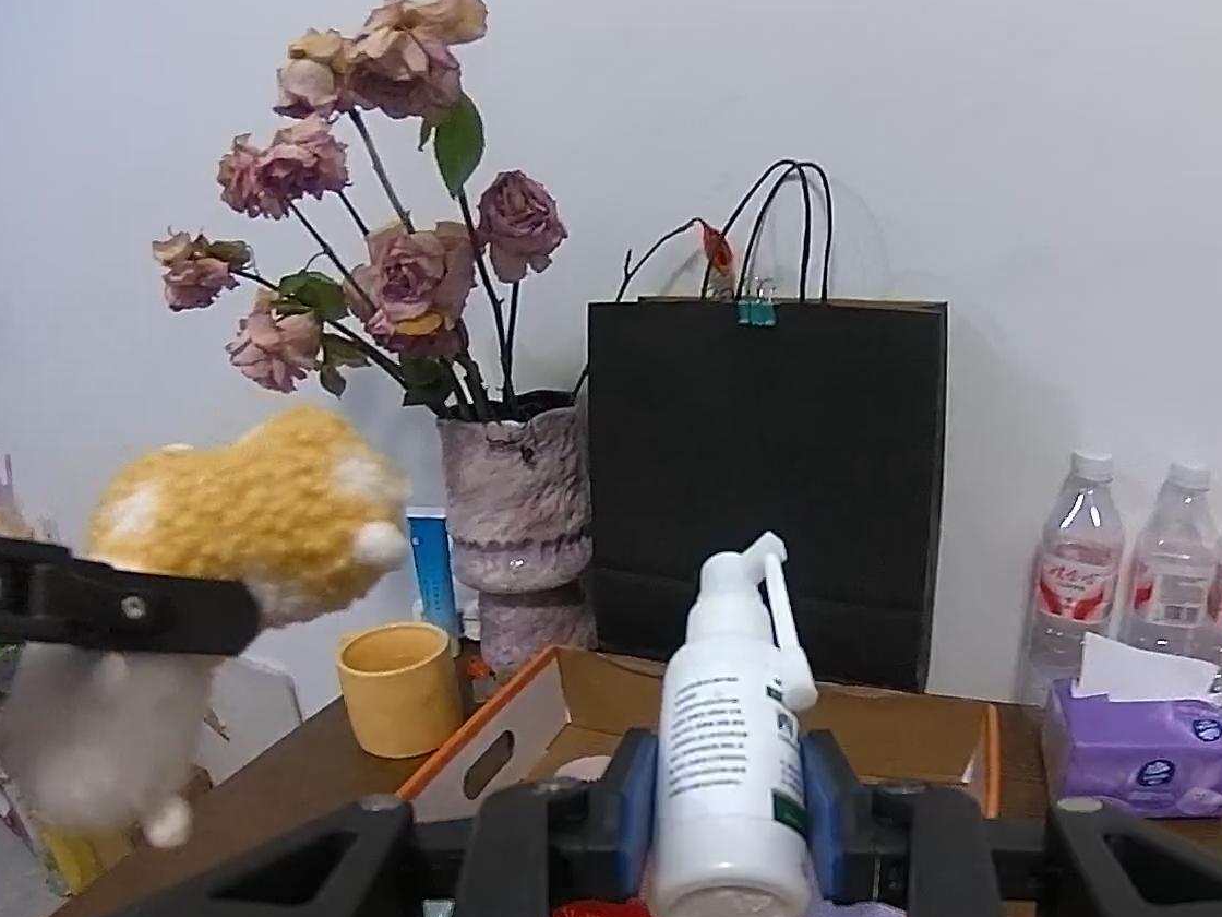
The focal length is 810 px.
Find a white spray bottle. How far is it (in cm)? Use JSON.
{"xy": [730, 801], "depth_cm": 12.0}
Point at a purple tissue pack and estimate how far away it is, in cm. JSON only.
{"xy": [1149, 758], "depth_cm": 47.5}
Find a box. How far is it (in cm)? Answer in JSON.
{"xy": [566, 707], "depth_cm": 62.3}
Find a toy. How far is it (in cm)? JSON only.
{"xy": [294, 511], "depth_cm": 17.8}
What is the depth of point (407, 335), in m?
0.50
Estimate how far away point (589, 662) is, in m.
0.60
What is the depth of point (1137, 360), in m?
0.54
